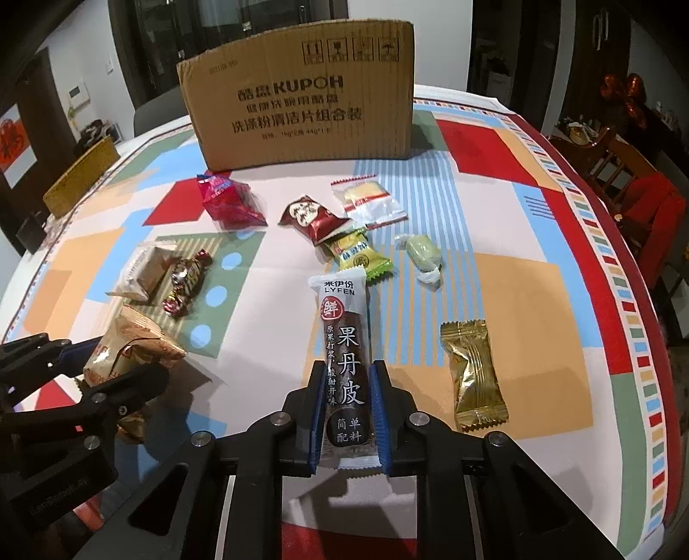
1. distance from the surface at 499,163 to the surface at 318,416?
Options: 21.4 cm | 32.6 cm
32.6 cm
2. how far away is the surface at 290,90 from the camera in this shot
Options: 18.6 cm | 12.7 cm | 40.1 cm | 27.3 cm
18.6 cm
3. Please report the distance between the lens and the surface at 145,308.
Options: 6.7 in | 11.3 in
6.7 in
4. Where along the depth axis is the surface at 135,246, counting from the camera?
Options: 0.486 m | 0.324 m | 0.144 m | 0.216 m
0.216 m
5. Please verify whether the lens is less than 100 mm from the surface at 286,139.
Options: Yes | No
No
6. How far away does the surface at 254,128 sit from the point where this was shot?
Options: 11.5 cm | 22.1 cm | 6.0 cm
22.1 cm
